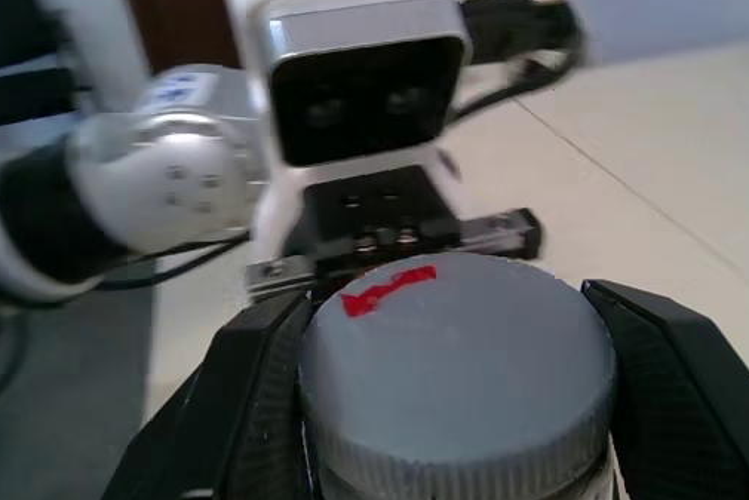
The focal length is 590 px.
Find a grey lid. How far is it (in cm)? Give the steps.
Pixel: (451, 373)
Edges: (303, 380), (613, 380)
Apparent span = 613 − 303 = 310 px
Real span ≈ 4.3 cm
Depth = focal length × real span ÷ apparent span = 590 × 4.3 ÷ 310 = 8.2 cm
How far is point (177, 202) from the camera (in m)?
0.218
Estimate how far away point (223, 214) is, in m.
0.227
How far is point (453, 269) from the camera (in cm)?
10.2
